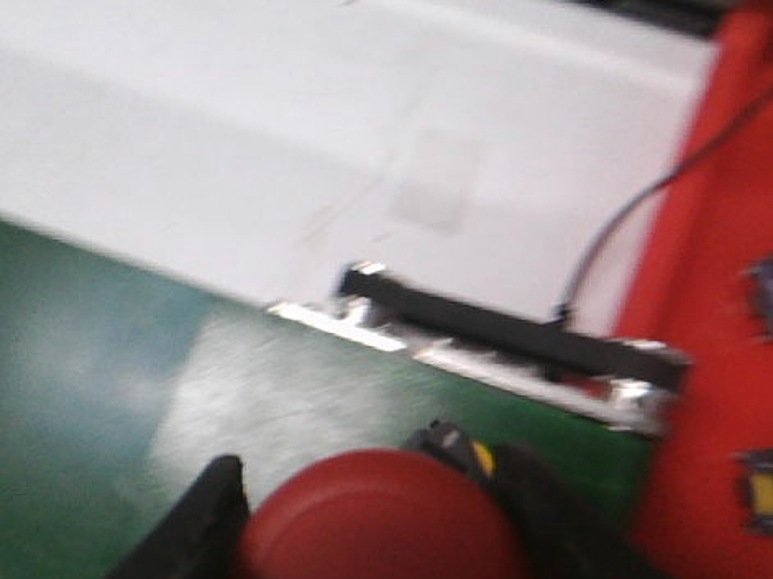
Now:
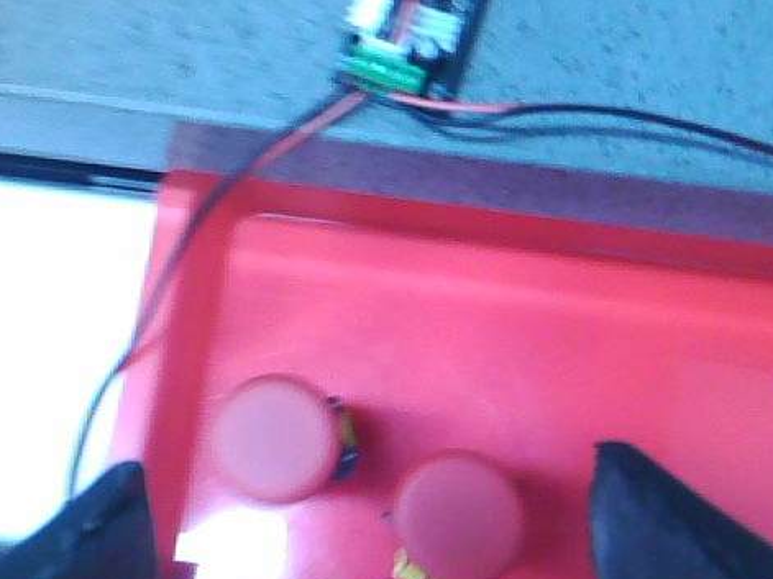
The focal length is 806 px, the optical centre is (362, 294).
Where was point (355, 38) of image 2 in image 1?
out of view
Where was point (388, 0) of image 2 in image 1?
out of view
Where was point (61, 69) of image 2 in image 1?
out of view
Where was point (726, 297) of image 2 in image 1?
out of view
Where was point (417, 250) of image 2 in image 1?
out of view
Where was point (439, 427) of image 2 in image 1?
out of view
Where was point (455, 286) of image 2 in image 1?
out of view
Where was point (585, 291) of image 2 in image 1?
out of view
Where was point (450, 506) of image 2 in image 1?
out of view
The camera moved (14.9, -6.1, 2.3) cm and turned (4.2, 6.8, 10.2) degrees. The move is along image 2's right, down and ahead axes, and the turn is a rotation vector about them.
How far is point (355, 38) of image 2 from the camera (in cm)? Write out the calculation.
In image 1: out of view, so can't triangulate
Estimated depth: about 23.6 cm
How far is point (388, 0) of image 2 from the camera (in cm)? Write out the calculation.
In image 1: out of view, so can't triangulate
Estimated depth: about 23.4 cm
